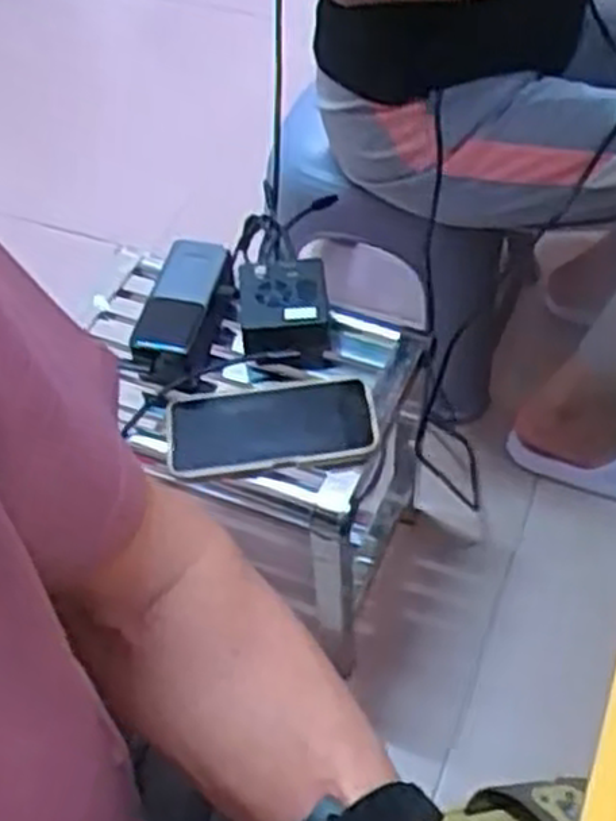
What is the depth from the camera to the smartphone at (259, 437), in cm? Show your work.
Opposite edges: (167, 441), (375, 417)
Physical size across the view ≈ 17.1 cm
Size in the image = √((375 - 167)² + (441 - 417)²) = 209 px
Focal length ≈ 1000 px
Depth = focal length · physical size / size in the image = 1000 · 17.1 / 209 = 81.8 cm
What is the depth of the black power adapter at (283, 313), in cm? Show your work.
Opposite edges: (283, 260), (283, 351)
Physical size across the view ≈ 7.8 cm
Size in the image = 351 - 260 = 91 px
Depth = focal length · physical size / size in the image = 1000 · 7.8 / 91 = 85.7 cm
